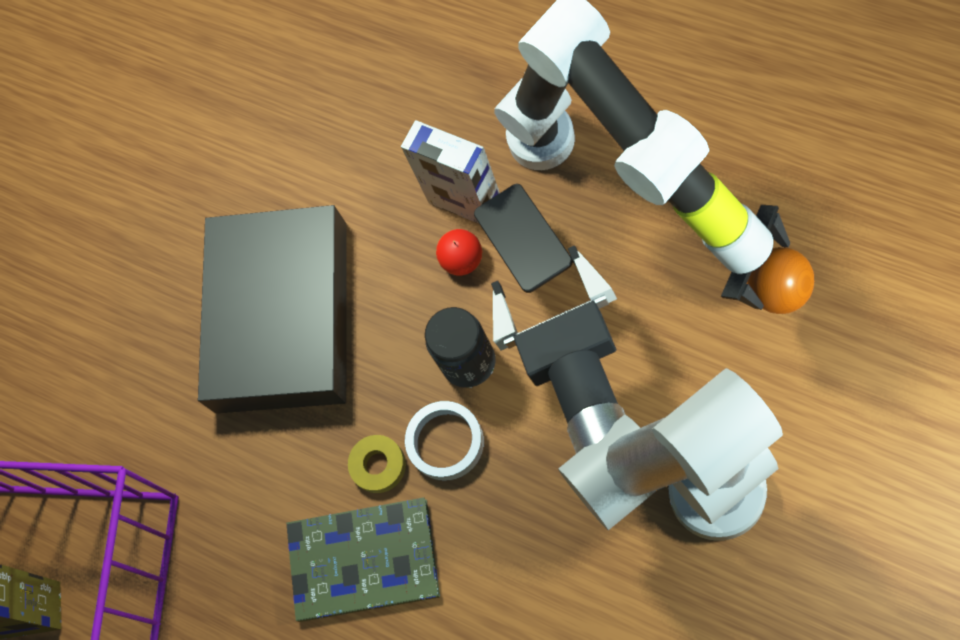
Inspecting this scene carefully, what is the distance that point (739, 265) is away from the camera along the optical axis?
1.50 meters

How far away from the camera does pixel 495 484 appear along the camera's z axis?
1650 mm

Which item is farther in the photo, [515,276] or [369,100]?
[369,100]

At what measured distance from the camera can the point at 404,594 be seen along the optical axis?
1608mm

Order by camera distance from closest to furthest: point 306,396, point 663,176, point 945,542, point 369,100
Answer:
point 663,176 < point 945,542 < point 306,396 < point 369,100

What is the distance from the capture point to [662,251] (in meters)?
1.71

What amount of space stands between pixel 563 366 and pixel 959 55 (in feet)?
2.33

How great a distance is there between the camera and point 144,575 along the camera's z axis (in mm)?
1615

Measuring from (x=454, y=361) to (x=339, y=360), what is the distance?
7.27 inches

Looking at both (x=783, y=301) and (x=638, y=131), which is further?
(x=783, y=301)

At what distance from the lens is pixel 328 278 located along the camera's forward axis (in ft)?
5.60

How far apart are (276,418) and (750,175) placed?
70.1cm

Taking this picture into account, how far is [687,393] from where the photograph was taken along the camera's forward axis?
1647mm

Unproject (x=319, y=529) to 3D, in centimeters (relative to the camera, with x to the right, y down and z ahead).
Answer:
(-20.2, 26.4, 165.2)

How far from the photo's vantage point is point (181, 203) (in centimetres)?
185.3

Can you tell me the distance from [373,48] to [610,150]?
15.08 inches

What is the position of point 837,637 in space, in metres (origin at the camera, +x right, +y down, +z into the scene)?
(0.416, 0.369, 1.525)
